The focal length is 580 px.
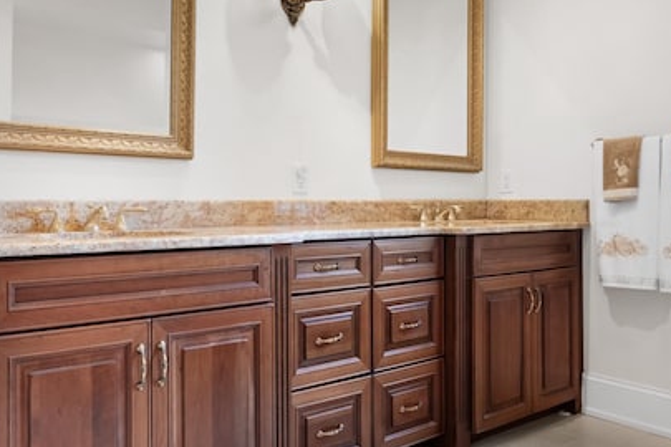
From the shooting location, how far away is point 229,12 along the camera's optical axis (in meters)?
2.25

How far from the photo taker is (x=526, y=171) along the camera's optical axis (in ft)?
10.5

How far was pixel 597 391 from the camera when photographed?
9.64ft

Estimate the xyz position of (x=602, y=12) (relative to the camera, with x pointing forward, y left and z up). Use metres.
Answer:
(2.87, -1.28, 1.02)

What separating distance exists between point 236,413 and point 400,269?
0.85 meters

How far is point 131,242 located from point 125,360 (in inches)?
12.0

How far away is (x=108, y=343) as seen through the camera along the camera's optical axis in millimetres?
1425

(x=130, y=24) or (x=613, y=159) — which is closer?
(x=130, y=24)

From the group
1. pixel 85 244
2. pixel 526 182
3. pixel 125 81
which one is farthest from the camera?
pixel 526 182

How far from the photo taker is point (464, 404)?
2385 mm

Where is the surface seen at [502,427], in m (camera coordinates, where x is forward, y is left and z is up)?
(2.62, -0.72, -0.89)

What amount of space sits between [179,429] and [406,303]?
3.31 feet

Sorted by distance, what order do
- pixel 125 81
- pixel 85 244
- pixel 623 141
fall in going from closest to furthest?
pixel 85 244, pixel 125 81, pixel 623 141

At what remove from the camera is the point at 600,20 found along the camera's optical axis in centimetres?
288

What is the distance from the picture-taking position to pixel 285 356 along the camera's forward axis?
1807 millimetres

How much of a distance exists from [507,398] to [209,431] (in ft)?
4.67

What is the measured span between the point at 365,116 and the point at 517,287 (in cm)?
103

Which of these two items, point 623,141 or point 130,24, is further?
point 623,141

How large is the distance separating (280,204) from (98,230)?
31.2 inches

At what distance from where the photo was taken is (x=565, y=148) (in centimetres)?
302

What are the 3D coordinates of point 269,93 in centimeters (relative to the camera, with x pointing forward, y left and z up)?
(239, 28, 55)

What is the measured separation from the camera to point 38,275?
1.31 metres

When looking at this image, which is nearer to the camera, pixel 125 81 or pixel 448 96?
pixel 125 81
